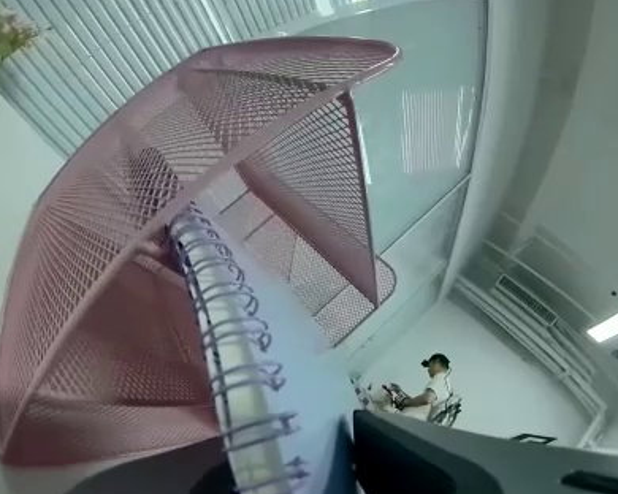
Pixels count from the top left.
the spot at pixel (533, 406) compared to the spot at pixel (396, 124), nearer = spot at pixel (396, 124)
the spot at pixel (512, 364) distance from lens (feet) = 7
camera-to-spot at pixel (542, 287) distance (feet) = 7
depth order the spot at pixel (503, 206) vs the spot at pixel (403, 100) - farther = spot at pixel (503, 206)
